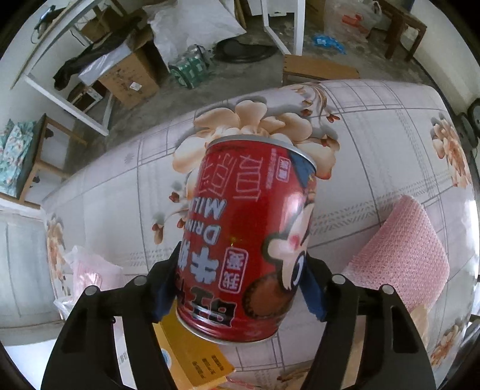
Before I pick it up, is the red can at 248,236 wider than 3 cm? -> yep
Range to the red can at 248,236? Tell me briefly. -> The range from the camera to the red can at 248,236 is 7.1 cm.
